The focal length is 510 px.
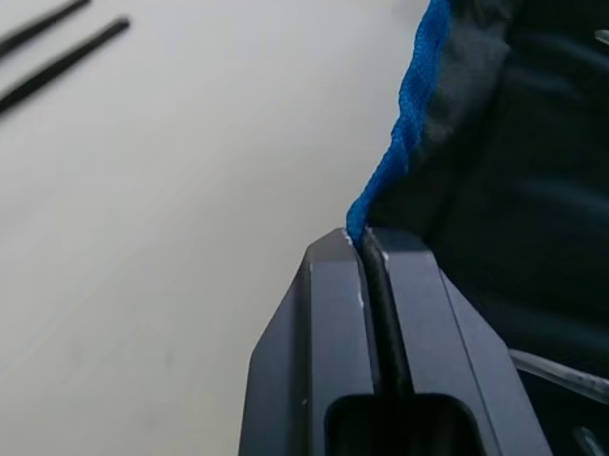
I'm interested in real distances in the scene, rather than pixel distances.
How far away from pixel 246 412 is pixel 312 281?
0.018m

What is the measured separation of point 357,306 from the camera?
0.215ft

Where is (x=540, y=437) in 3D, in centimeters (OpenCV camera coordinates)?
(2.6, 2.3, 5.7)

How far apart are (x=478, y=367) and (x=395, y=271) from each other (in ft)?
0.054

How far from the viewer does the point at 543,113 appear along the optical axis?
0.526 ft

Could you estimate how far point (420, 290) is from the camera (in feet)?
0.224

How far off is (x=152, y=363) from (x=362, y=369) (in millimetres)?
87

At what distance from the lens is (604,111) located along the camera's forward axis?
0.163 metres

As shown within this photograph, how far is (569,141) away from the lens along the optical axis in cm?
15.5

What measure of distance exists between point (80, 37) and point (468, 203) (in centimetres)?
20.7

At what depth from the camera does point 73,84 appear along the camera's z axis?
220 mm

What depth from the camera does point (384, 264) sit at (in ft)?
0.239

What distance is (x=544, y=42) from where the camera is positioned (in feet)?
0.576

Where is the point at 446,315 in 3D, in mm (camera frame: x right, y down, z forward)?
(18, 11, 66)

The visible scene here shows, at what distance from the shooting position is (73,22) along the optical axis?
256 millimetres

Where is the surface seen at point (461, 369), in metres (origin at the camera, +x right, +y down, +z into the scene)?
(0.018, 0.017, 0.061)

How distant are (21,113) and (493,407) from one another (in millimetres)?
221

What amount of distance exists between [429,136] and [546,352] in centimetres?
5.6
